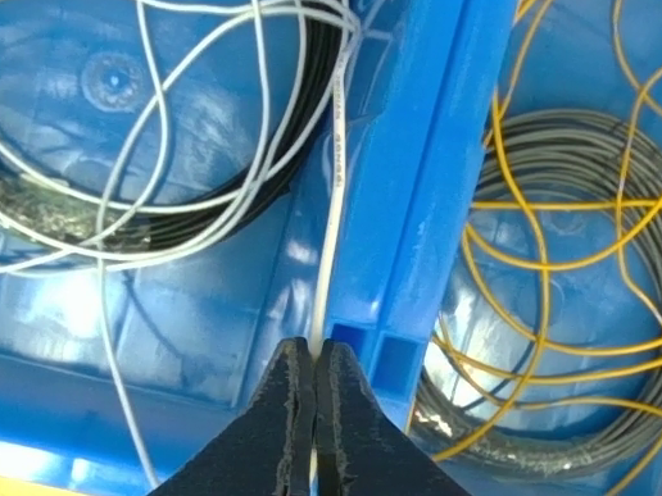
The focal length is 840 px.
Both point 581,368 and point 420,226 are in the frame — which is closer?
point 420,226

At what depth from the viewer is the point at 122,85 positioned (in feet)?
0.85

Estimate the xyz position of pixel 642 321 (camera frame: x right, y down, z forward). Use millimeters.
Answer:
(106, 25, 283)

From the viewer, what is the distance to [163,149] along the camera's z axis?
0.853 feet

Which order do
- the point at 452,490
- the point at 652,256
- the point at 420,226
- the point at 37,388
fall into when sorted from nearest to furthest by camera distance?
the point at 452,490
the point at 420,226
the point at 37,388
the point at 652,256

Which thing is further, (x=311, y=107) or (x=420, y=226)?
(x=311, y=107)

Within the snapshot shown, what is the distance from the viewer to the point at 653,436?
0.920ft

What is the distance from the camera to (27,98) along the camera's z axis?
0.834 feet

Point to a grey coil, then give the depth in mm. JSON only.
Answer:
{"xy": [644, 174], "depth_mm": 276}

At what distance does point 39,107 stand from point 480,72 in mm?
151

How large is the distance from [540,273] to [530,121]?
5.0cm

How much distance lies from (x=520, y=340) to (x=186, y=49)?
5.68 inches

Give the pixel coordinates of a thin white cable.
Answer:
(338,174)

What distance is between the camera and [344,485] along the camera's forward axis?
83 mm

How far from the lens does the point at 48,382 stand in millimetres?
255

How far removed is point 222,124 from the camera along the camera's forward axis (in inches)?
10.36

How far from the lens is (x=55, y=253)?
0.830 feet

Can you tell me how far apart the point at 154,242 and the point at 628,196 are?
15.4 centimetres

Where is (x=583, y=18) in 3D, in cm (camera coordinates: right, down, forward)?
(8.2, -7.5, 27.2)
